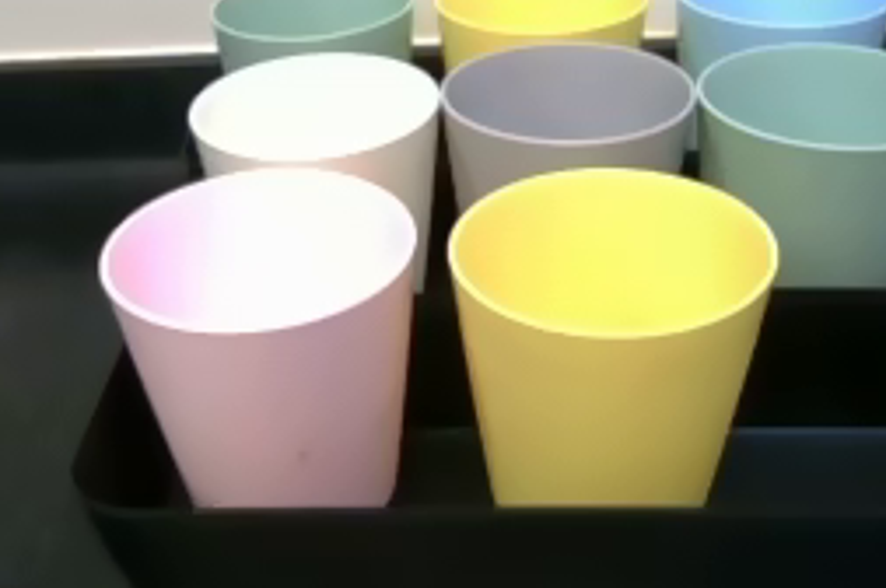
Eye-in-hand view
Measured horizontally, which is nearer the right border of the photo: the pink cup at 257,271 or the mint cup at 824,173?
the mint cup
Looking from the bottom of the picture upward, is the mint cup at 824,173 seen earlier than the green cup at 341,1?
yes
Looking from the camera, where would a wedge on the yellow cup at 614,260 stop it from drifting sideways into the green cup at 341,1, right or left?
left
Would 'it's to the right of the yellow cup at 614,260' be a correct hint for locating the green cup at 341,1 in this photo?
no
If my eyes are on the pink cup at 257,271 and I'm where the camera is, should I glance left or right to spot the mint cup at 824,173?
right
